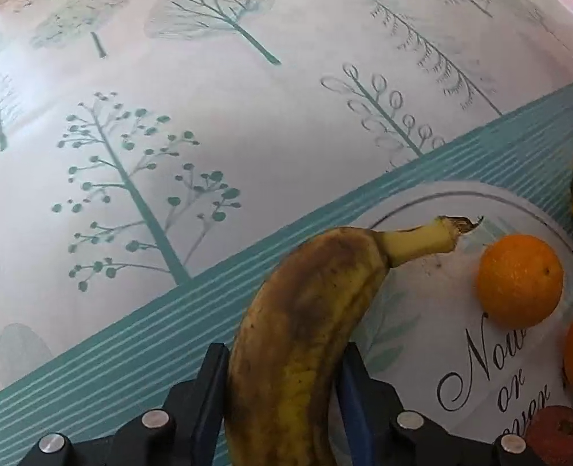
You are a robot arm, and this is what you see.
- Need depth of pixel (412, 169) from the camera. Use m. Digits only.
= 0.164
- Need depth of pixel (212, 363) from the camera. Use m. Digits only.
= 0.100
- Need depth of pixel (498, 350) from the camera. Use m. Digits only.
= 0.133
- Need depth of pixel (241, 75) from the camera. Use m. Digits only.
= 0.179
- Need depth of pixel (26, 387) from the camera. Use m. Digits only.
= 0.114
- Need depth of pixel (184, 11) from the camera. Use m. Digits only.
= 0.204
